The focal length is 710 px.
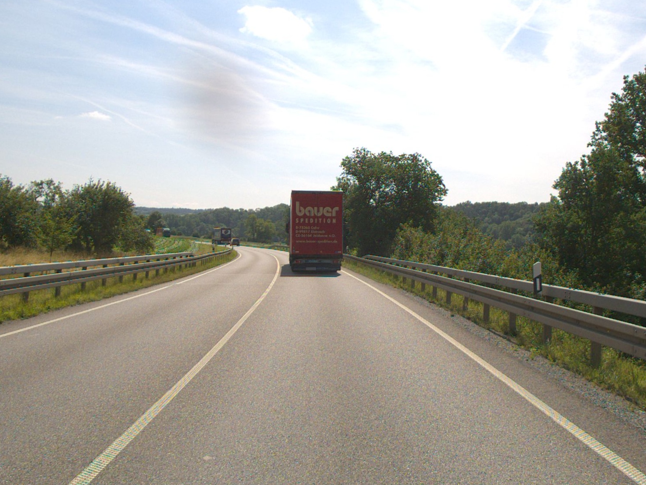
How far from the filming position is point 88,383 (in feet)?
24.7

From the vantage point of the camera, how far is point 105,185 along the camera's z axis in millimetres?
68308

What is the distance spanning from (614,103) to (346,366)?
54557mm

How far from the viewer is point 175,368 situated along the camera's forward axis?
840 cm

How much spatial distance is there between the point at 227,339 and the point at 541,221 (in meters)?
33.6

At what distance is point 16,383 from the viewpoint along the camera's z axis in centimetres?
769

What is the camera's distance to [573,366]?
8.74 meters

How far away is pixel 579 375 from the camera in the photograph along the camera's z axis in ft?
26.5

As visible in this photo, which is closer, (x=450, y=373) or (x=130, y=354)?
(x=450, y=373)

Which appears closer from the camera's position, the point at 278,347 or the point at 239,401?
the point at 239,401

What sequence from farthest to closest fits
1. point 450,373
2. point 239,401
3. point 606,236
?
point 606,236 > point 450,373 > point 239,401

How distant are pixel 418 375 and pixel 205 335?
173 inches

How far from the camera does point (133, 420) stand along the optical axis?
6.01 metres

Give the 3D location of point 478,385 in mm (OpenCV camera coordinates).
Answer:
(1642, 1435, 7405)

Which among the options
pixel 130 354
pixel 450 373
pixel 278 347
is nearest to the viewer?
pixel 450 373

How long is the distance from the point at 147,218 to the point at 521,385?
67.3m

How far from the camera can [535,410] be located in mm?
6317

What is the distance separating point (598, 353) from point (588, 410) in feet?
9.56

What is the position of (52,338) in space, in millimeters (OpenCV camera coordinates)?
(-4135, 1402, 10948)

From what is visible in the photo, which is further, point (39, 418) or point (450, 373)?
point (450, 373)

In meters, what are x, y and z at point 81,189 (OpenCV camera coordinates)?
(-22.97, -4.82, 67.88)

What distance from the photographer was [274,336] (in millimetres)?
11194

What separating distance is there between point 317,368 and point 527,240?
34.8 metres
